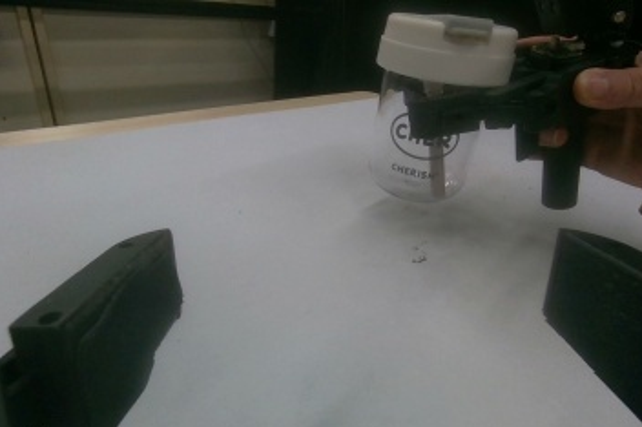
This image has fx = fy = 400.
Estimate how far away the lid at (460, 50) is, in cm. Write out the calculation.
Actual size ≈ 7.6 cm
Endpoints: (381, 41), (513, 56)
Apparent size = √((513 − 381)² + (56 − 41)²) = 133 px
Distance from the camera = focal length × actual size / apparent size = 400 × 7.6 / 133 = 22.9 cm
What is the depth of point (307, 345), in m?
0.20
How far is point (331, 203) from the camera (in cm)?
32.2
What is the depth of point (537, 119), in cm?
21.1
